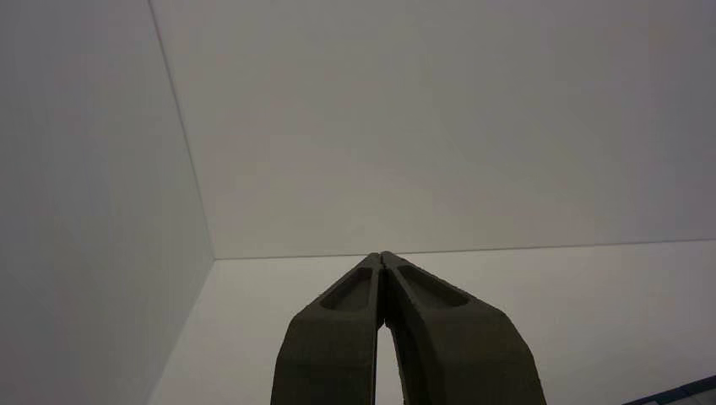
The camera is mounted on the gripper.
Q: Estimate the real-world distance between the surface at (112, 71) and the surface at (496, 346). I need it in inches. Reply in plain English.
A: Taking depth into account, the surface at (112, 71) and the surface at (496, 346) are 19.0 in apart.
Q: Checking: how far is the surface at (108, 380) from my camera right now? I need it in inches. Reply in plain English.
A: The distance between the lens and the surface at (108, 380) is 15.1 in.
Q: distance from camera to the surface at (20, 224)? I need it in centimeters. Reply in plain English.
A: The surface at (20, 224) has a depth from the camera of 29.3 cm.
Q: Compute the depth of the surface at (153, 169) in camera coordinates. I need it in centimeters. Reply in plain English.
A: Along the camera's viewing axis, the surface at (153, 169) is 48.1 cm out.
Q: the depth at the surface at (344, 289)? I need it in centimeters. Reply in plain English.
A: The distance from the camera to the surface at (344, 289) is 10.1 cm.
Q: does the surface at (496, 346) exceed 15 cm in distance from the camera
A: Nope.
